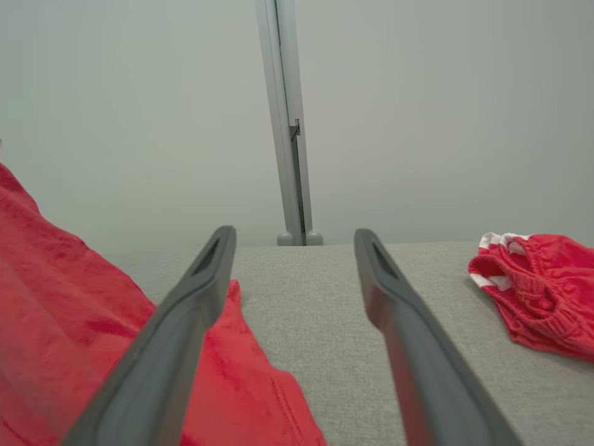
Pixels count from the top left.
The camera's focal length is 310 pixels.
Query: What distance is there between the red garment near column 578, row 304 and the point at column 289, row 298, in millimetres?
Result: I get 244 mm.
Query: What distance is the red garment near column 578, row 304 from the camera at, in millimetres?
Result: It's about 230 mm away.
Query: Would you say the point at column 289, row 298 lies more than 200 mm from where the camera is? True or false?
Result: True.
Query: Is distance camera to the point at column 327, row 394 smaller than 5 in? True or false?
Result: False.
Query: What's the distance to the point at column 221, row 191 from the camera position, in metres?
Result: That's 0.713 m.
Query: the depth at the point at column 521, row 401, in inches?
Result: Depth: 7.6 in.
